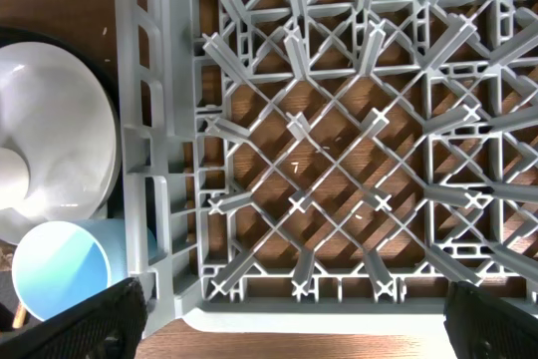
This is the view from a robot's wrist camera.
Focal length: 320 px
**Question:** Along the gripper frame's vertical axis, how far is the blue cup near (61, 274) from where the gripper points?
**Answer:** Move 111 millimeters down.

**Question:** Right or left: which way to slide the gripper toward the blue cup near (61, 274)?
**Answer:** Left, that's it.

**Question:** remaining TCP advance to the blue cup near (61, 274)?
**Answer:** 134 millimeters ahead.

